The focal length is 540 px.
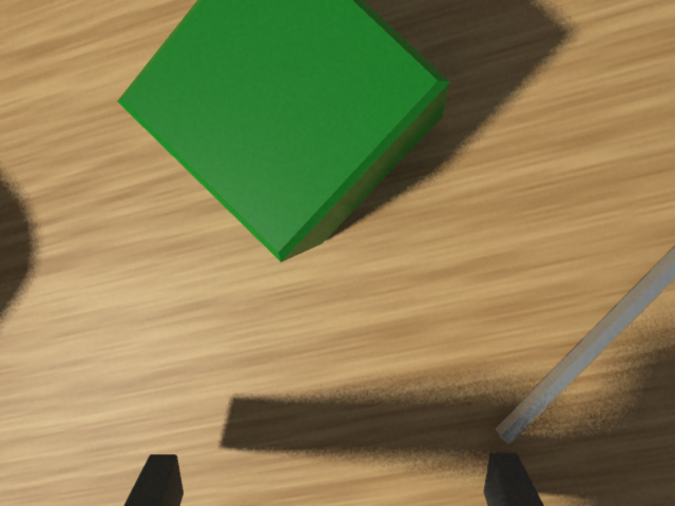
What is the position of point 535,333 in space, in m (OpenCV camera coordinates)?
(0.048, 0.020, 0.132)

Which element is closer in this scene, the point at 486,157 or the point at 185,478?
the point at 486,157

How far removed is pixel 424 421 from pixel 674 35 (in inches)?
4.22

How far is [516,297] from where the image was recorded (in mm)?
132

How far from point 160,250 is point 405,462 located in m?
0.09

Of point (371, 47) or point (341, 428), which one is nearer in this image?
point (371, 47)

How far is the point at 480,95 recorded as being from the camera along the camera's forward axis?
128 mm

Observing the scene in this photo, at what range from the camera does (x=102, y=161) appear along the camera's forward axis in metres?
0.14

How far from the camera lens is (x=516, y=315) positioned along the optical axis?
0.13m

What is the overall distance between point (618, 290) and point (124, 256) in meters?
0.13

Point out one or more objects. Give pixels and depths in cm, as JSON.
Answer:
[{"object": "cube", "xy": [287, 110], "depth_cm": 9.3}]

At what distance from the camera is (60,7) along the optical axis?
0.468 ft

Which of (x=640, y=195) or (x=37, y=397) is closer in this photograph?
(x=640, y=195)

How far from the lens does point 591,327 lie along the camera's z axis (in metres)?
0.13

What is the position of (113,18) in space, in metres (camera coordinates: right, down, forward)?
(-0.058, -0.061, 0.141)

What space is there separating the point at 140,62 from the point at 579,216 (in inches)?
4.59

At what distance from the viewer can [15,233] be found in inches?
5.97

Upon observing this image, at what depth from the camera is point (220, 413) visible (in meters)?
0.15
